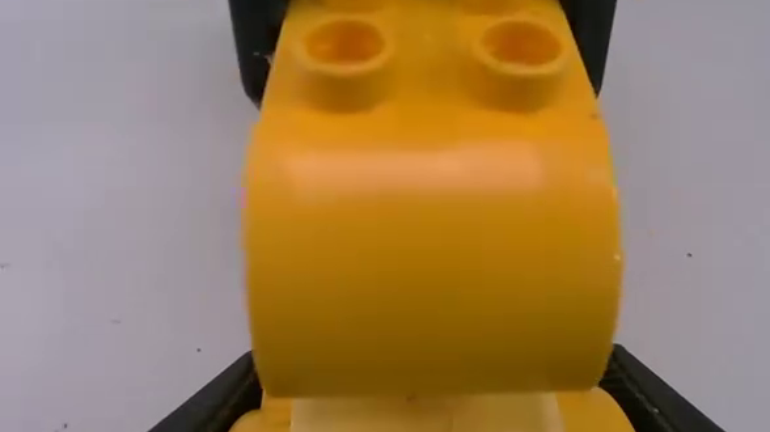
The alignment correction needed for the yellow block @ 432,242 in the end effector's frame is 0.0cm left and 4.9cm up.
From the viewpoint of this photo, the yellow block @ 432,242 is 4.6cm away.
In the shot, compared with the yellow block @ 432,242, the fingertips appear lower.
